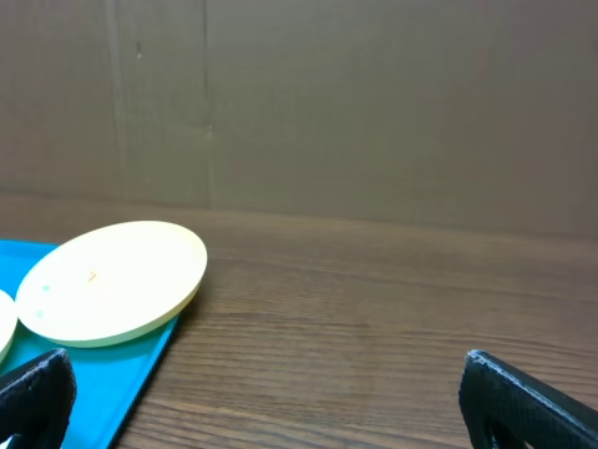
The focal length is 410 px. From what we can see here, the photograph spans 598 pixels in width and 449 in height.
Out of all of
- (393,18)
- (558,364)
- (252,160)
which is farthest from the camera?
(252,160)

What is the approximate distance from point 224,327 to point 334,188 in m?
0.297

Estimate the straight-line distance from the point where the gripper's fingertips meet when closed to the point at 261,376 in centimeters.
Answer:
25.3

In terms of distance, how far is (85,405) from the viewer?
28.5cm

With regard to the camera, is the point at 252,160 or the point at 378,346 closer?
the point at 378,346

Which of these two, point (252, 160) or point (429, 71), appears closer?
point (429, 71)

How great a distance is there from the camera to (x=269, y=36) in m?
0.529

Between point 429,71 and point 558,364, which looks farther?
point 429,71

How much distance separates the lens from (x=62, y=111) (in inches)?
23.33

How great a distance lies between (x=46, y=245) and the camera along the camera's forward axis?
457 mm

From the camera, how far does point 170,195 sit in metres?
0.632

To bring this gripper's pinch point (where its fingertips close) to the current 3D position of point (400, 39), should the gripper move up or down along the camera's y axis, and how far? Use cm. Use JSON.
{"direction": "up", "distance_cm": 26.8}

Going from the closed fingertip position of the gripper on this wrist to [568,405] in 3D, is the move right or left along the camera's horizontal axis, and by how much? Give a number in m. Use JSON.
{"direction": "right", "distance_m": 0.052}

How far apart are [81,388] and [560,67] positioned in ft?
2.032

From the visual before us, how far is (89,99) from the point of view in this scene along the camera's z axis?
1.910ft

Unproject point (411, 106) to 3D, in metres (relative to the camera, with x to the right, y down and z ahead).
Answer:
(0.148, -0.157, 0.550)

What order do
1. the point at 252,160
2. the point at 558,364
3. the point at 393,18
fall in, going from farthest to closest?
the point at 252,160 > the point at 393,18 > the point at 558,364

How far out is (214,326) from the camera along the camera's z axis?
380 mm

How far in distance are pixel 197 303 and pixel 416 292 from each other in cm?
23.7

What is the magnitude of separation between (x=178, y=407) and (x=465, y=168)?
47.6 centimetres

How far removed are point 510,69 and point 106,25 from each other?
1.760 feet

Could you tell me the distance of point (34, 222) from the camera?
1.813 ft

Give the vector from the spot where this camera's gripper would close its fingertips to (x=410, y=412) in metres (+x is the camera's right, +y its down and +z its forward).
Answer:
(0.091, 0.106, 0.215)

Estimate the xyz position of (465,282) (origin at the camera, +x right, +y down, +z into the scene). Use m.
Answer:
(0.189, 0.066, 0.480)

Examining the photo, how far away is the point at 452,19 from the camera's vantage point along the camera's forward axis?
505mm

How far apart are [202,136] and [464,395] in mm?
552

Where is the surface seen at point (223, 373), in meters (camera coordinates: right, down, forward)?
(-0.062, 0.122, 0.328)
